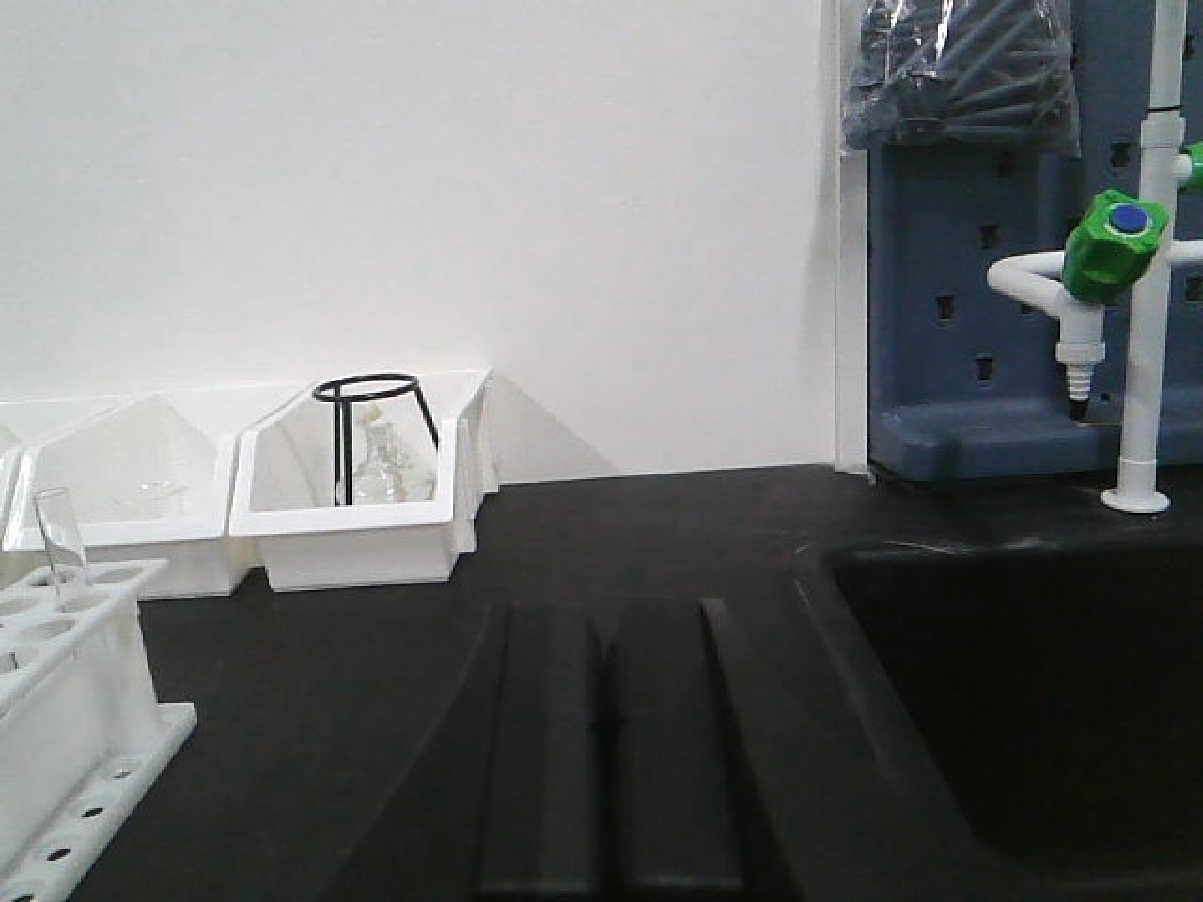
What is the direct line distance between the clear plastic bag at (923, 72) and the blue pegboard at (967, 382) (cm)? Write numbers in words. twenty-seven centimetres
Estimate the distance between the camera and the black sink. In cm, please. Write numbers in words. sixty-eight centimetres
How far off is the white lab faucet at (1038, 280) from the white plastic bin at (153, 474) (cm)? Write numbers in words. seventy-two centimetres
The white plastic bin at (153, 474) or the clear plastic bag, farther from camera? the white plastic bin
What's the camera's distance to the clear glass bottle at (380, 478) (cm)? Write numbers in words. seventy-three centimetres
